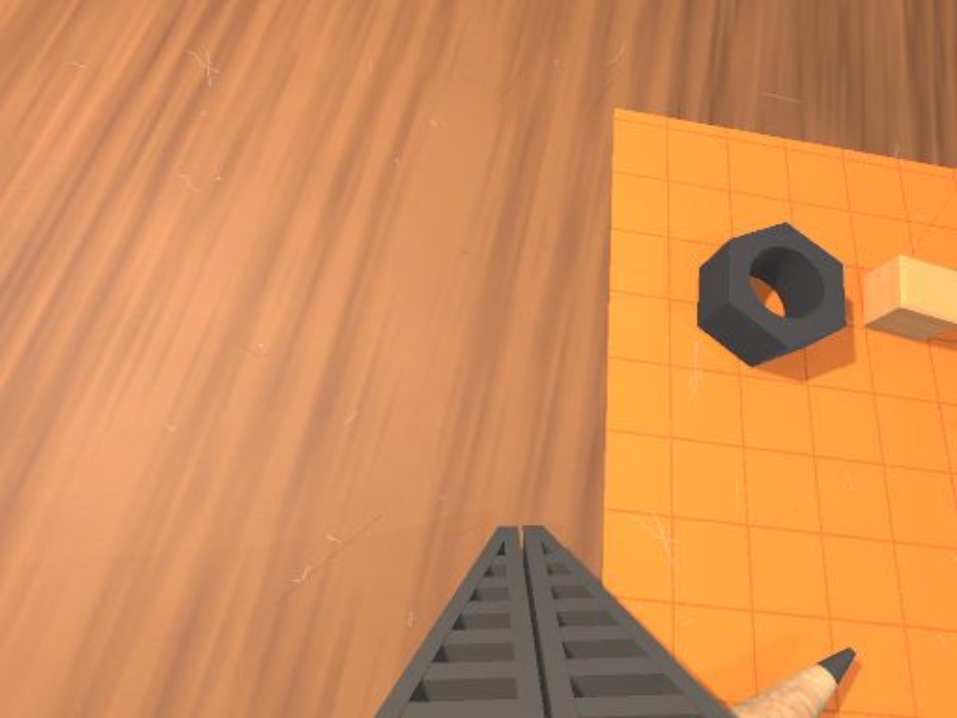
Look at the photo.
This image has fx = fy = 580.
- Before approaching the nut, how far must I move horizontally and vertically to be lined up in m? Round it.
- Right: 0.08 m / up: 0.06 m.
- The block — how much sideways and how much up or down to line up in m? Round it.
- Right: 0.11 m / up: 0.05 m.
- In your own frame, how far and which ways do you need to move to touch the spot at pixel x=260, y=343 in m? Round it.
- Left: 0.06 m / up: 0.04 m / forward: 0.03 m.
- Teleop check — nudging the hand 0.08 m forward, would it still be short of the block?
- No.
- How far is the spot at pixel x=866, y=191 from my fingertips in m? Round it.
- 0.16 m.
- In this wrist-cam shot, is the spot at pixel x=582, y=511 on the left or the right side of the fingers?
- Right.
